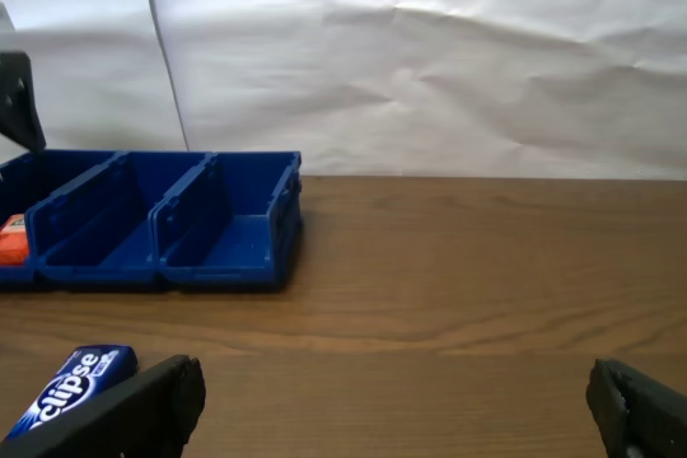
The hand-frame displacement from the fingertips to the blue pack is 20 cm to the left, 13 cm down and 12 cm forward.
